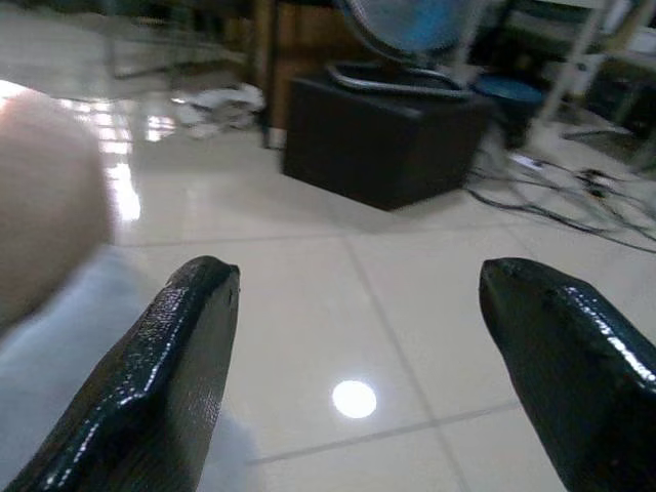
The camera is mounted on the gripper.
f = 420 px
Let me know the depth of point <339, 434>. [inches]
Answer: Approximately 26.9 inches.
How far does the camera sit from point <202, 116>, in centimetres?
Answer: Approximately 140.1 centimetres.
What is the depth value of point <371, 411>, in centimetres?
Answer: Approximately 72.1 centimetres.
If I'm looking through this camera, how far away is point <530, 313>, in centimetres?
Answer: Approximately 7.9 centimetres.
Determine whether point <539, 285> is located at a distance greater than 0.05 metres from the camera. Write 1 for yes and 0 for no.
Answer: 1
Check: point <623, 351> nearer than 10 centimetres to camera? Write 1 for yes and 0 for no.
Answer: 1
